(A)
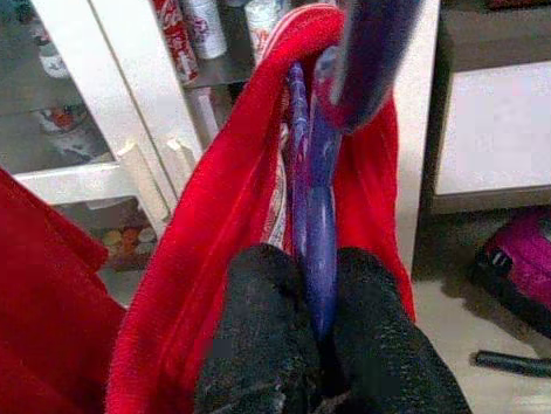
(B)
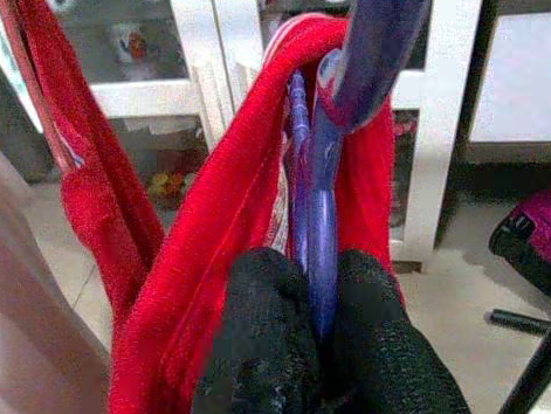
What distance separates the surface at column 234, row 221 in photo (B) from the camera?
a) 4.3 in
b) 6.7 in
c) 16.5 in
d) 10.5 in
a
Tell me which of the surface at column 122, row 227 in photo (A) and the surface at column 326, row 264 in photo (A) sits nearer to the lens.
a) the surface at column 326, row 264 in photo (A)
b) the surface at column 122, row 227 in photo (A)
a
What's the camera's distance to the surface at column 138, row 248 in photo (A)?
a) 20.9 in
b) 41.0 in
b
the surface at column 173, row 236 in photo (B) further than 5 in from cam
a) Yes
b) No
b
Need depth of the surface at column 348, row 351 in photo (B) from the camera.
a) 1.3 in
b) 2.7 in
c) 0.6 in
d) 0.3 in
b
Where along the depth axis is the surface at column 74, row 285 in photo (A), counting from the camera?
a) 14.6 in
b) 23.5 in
a
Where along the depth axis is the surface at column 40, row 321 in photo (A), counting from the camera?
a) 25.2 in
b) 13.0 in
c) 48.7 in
b
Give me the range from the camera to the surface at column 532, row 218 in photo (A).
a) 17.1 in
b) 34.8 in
b
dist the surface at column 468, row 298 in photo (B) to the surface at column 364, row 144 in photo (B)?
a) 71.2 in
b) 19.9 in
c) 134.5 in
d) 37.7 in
d
